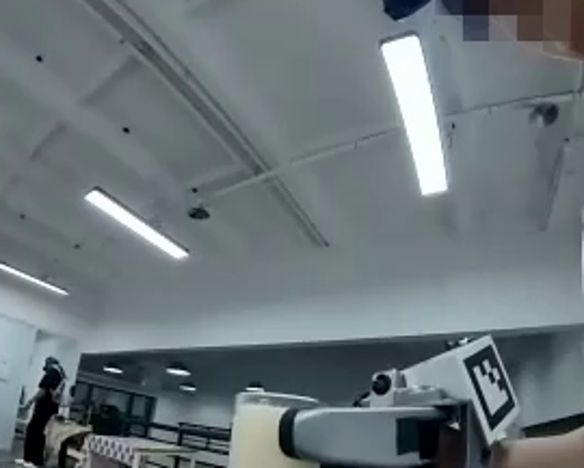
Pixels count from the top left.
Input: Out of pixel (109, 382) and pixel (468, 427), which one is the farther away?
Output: pixel (109, 382)
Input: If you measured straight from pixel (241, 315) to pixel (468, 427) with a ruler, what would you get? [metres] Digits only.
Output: 4.02
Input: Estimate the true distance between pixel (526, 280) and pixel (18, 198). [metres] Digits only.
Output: 6.05
